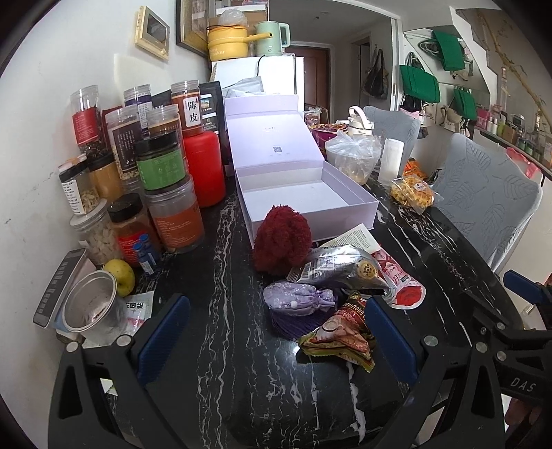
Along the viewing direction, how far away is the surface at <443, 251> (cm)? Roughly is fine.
I'd say 31cm.
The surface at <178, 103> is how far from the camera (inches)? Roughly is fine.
Maybe 13in.
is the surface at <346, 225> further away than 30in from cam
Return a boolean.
False
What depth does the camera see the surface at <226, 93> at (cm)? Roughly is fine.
The camera is 64cm from the surface at <226, 93>.
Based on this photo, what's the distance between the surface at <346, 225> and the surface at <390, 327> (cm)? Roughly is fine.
Looks like 28cm.
